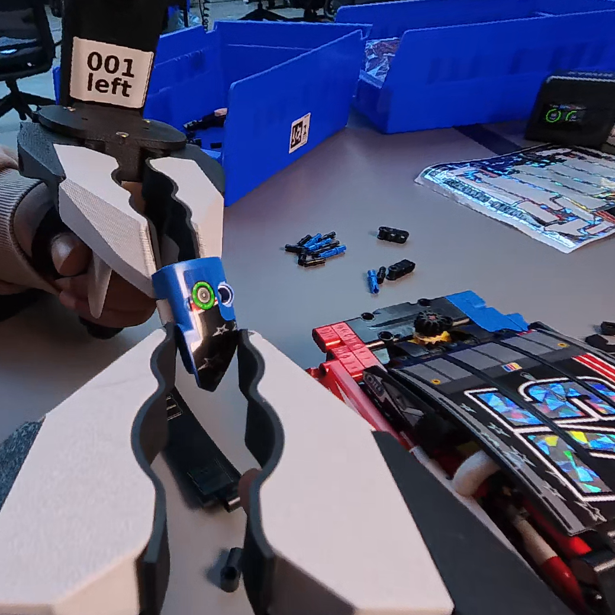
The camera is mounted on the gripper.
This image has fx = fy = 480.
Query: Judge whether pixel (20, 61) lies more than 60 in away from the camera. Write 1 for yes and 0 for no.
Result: 1
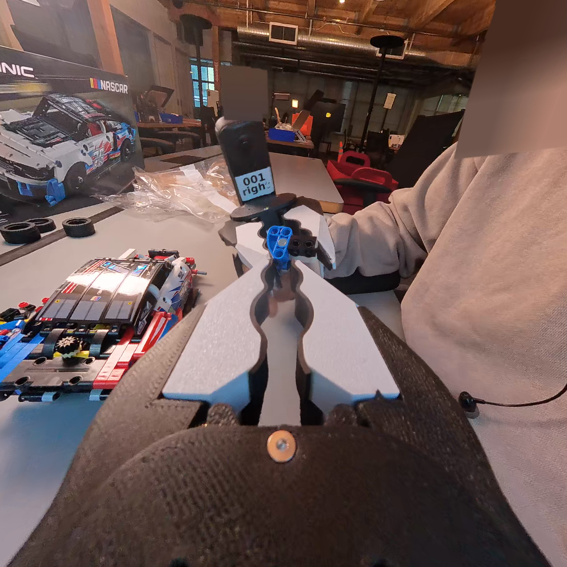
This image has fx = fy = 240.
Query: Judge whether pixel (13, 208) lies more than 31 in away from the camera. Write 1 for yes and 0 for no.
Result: 0
